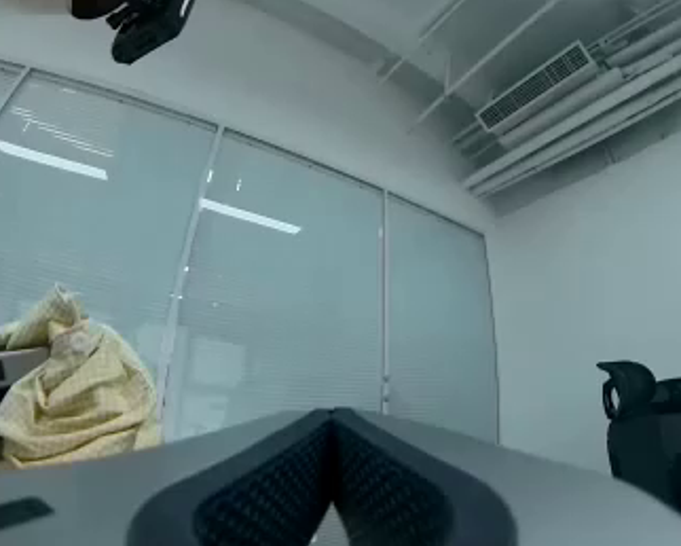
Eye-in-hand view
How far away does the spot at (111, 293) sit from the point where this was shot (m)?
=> It's roughly 1.13 m from the lens.
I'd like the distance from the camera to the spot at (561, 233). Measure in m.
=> Roughly 2.20 m from the viewpoint.
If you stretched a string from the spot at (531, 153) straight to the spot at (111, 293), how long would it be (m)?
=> The distance is about 2.79 m.
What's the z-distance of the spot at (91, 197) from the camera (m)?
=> Around 1.16 m.
